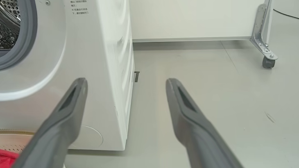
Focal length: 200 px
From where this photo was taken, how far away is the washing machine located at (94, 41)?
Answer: 13.8 inches
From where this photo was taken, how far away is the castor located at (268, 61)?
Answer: 34.6 inches
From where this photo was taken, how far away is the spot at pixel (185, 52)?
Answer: 41.2 inches
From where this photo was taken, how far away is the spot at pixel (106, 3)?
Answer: 13.7 inches
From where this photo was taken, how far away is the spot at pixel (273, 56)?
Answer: 34.0 inches
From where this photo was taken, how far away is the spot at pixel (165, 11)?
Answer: 35.2 inches
